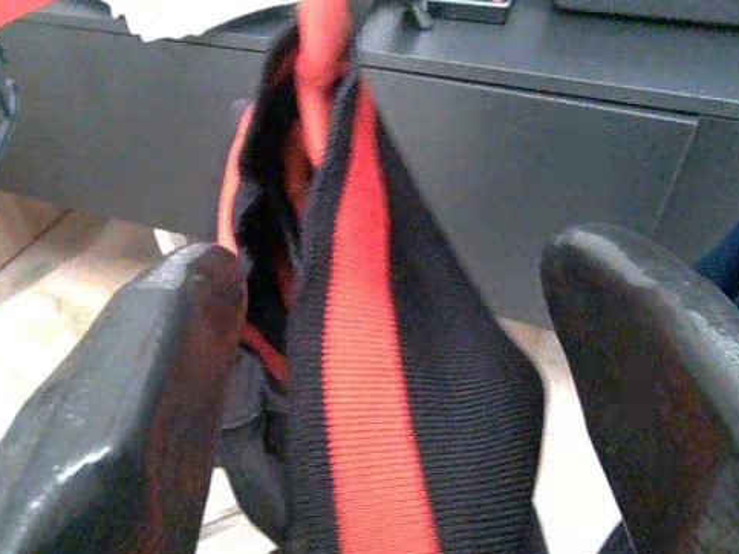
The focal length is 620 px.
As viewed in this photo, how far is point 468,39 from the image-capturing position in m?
0.667

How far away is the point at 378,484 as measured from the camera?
0.265 feet

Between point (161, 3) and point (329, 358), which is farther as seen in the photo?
point (161, 3)

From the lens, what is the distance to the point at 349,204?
9.7cm

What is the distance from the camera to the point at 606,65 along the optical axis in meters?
0.610

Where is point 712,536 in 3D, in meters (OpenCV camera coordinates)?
(0.034, 0.026, 0.062)

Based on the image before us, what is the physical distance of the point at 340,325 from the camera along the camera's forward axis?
0.295 feet

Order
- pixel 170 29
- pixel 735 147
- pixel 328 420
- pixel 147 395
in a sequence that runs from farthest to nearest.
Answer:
pixel 170 29, pixel 735 147, pixel 328 420, pixel 147 395

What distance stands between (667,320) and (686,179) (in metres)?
0.598

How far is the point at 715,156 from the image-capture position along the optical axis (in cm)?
57.6

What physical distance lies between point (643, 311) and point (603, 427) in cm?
2.1

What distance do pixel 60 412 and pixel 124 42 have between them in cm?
80.9

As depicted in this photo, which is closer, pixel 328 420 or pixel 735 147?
pixel 328 420

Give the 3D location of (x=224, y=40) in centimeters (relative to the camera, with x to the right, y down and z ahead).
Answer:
(-16.4, -26.6, 70.8)

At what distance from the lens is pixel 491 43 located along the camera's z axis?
658 mm

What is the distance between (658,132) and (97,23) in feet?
2.140

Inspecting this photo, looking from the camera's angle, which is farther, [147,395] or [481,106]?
[481,106]

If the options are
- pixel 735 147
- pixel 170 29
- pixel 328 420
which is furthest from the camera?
pixel 170 29

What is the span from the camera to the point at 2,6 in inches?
14.68

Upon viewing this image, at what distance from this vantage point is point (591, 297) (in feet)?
0.285

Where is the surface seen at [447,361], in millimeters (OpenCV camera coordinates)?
(12, 13, 98)

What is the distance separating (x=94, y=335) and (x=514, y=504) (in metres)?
0.061

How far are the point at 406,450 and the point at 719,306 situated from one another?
42 mm
